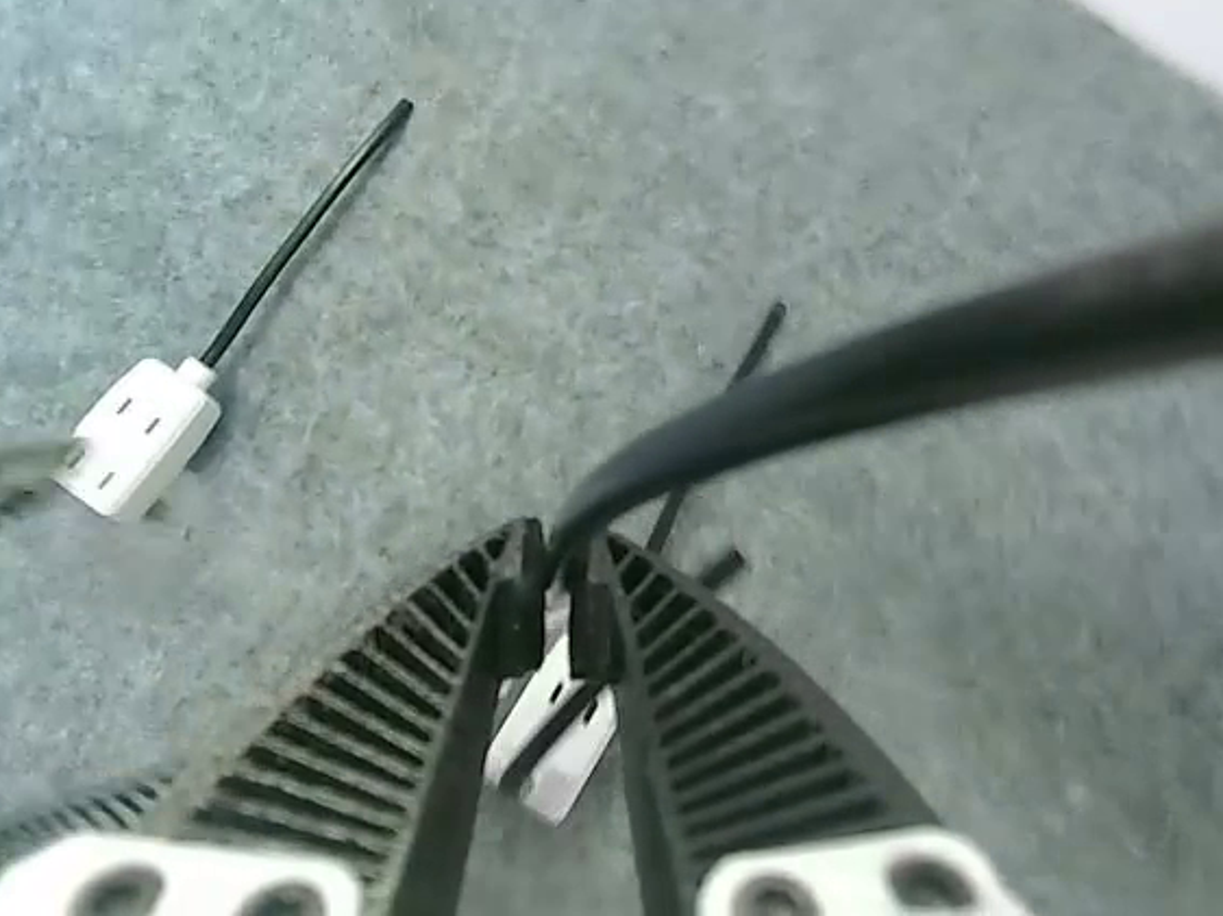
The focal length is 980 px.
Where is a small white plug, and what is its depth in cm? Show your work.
Location: (140, 436)
Opposite edges: (87, 505), (196, 359)
Size in the image = √((196 − 87)² + (505 − 359)²) = 182 px
Physical size ≈ 5.9 cm
Depth = focal length × physical size / size in the image = 980 × 5.9 / 182 = 31.8 cm
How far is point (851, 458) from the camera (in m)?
0.35
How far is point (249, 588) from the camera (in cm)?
32.4
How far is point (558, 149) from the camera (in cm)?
39.1
